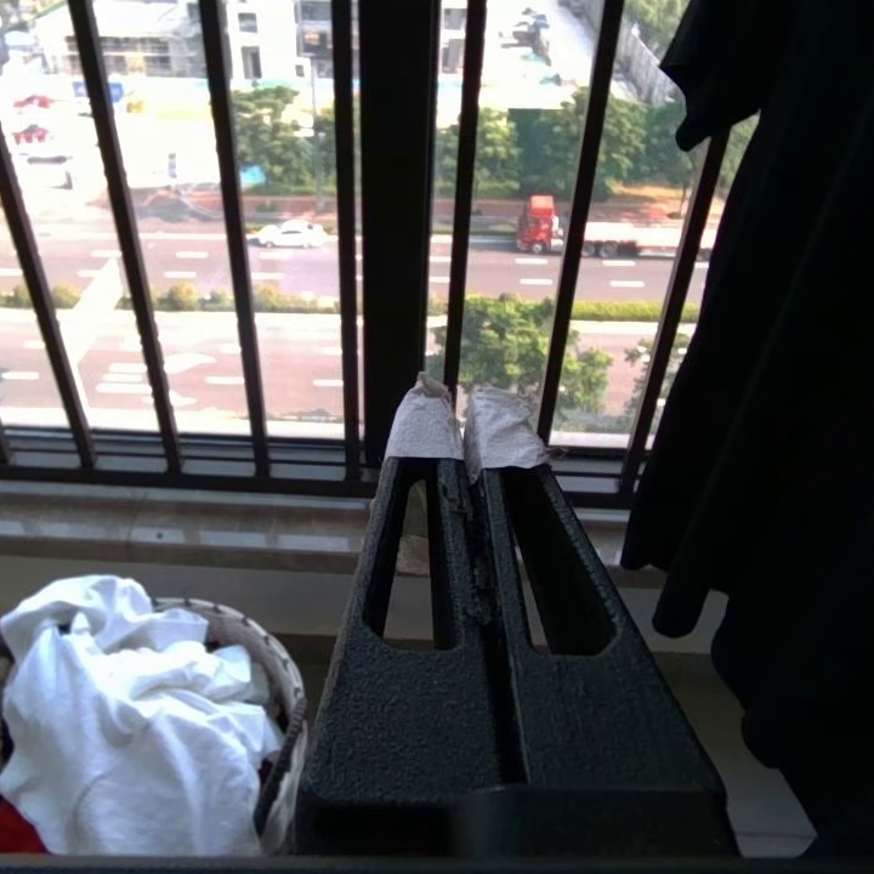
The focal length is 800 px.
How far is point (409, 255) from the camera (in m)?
0.961
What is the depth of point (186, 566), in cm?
114.8
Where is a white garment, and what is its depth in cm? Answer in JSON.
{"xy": [143, 732], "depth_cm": 76.2}
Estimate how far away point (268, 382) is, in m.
1.117
